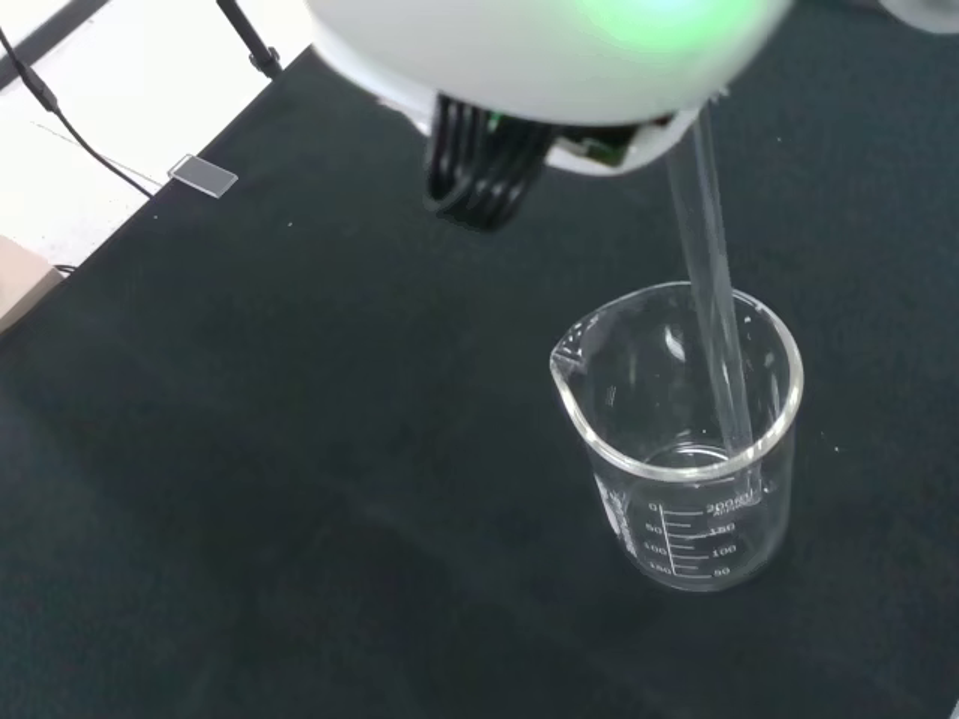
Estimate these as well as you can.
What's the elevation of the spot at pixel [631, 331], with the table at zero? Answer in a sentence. The spot at pixel [631, 331] is 8.2 centimetres above the table.
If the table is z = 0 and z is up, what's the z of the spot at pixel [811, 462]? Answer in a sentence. Relative to the table, the height of the spot at pixel [811, 462] is 0.0 centimetres.
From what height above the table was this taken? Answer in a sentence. The lens's height over the table is 33.2 centimetres.
